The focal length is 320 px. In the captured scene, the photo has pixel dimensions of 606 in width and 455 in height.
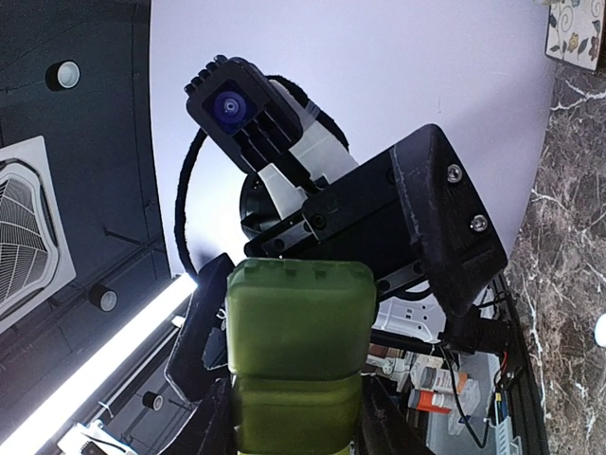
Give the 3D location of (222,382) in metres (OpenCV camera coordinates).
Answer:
(-0.021, 0.046, 0.087)

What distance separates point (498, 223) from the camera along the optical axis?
61.2 cm

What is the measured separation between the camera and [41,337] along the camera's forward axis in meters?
2.012

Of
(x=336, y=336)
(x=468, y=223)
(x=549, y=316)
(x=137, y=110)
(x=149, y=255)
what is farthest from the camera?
(x=149, y=255)

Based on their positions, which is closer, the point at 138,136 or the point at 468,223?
the point at 468,223

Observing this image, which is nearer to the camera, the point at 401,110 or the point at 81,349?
the point at 401,110

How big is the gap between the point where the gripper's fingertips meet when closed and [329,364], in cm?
2.6

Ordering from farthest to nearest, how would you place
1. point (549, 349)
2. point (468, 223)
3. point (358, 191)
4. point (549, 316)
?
point (549, 316)
point (549, 349)
point (358, 191)
point (468, 223)

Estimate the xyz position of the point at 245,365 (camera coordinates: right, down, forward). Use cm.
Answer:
(-1.2, 3.5, 7.7)

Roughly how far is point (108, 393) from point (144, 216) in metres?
2.896

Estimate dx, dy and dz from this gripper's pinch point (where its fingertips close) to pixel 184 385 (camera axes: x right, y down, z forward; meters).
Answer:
(-0.039, 0.003, 0.006)

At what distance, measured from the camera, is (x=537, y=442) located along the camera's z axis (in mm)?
274

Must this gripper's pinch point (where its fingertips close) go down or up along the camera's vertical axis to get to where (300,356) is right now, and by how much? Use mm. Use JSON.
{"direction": "up", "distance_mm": 20}

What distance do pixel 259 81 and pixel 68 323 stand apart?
3.089 meters

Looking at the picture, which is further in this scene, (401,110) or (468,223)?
(401,110)

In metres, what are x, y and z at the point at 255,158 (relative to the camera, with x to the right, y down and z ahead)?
(-0.018, -0.033, 0.150)

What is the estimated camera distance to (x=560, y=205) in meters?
0.387

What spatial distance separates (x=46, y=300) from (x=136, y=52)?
2.295m

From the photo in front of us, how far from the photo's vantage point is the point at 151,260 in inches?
135.69

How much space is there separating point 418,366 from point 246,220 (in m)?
0.923

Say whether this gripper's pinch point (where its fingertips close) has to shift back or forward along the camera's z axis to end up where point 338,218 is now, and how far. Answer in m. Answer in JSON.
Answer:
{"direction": "forward", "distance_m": 0.050}

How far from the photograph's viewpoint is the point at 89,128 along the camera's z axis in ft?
7.130

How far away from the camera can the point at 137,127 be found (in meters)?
2.757

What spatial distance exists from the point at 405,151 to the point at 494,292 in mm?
668

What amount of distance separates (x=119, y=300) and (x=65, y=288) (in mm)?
772

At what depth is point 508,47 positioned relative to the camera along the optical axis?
0.460m

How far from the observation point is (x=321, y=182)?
0.538ft
